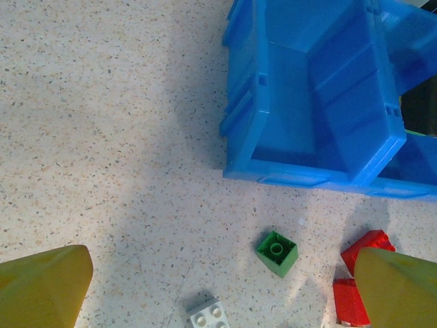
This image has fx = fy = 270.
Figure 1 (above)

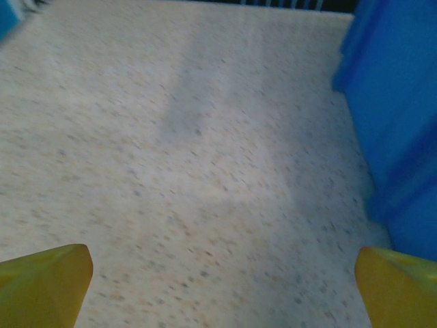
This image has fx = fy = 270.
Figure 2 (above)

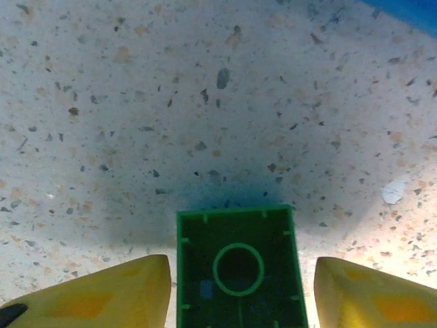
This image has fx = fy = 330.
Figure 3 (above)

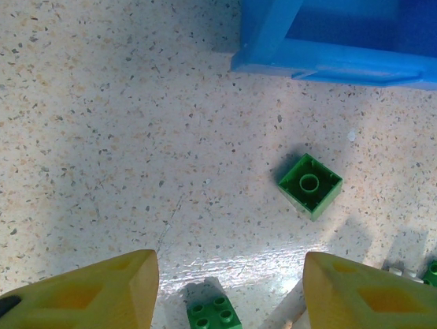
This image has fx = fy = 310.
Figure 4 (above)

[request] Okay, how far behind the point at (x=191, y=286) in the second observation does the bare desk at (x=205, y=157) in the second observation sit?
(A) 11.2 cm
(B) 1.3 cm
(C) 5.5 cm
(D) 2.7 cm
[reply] (C)
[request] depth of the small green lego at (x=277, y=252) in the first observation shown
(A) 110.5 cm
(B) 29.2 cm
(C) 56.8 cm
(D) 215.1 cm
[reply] (B)
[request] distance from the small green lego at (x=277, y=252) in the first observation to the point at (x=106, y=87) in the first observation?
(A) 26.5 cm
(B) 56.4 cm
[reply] (A)
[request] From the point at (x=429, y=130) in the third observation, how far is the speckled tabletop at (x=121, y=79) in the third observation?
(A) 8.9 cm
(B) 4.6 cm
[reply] (A)
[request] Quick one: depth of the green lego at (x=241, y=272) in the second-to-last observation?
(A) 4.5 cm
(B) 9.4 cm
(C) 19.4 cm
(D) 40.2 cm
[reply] (B)
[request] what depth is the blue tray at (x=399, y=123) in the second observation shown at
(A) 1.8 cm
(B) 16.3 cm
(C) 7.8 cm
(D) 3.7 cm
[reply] (B)
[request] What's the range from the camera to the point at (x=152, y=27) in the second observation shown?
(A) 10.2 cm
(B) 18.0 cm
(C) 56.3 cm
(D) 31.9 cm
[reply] (D)
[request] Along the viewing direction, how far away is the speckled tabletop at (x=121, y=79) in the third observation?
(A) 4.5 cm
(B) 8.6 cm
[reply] (B)
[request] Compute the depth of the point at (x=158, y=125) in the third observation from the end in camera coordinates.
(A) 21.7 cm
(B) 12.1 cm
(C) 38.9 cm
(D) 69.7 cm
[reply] (A)
